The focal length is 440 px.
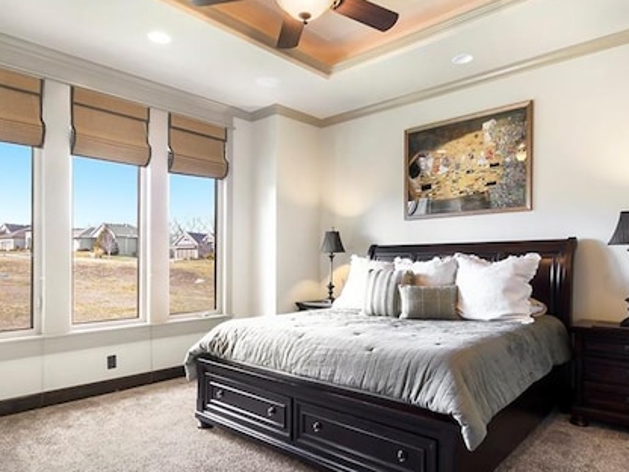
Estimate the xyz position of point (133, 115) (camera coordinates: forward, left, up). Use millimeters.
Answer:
(4274, 1669, 1099)

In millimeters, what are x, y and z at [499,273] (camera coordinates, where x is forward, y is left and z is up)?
(3211, -1372, -280)

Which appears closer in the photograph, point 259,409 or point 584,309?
point 259,409

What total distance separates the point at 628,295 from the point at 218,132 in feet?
13.5

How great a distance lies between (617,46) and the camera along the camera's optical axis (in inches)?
134

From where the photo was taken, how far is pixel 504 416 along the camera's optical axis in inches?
89.3

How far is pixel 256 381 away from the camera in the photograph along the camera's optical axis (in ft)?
8.86

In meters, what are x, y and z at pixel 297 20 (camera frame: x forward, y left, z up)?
(2.80, 0.10, 1.29)

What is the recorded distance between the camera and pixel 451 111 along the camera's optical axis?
4.34 metres

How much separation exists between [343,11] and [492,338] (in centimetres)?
210

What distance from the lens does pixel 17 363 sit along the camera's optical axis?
346 cm

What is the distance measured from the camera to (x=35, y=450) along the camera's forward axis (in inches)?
107

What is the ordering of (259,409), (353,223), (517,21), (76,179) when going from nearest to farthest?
1. (259,409)
2. (517,21)
3. (76,179)
4. (353,223)

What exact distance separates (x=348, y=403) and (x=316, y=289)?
3.16 metres

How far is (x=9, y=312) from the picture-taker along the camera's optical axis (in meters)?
3.53

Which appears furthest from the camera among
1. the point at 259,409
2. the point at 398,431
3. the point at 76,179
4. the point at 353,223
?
the point at 353,223

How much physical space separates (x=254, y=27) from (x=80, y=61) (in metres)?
1.53

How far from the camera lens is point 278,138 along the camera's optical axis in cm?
501

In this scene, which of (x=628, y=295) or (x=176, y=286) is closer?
(x=628, y=295)

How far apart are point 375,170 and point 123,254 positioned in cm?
273

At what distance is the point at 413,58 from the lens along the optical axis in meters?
3.80

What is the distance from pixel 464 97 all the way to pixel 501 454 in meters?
3.20

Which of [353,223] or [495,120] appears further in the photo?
[353,223]
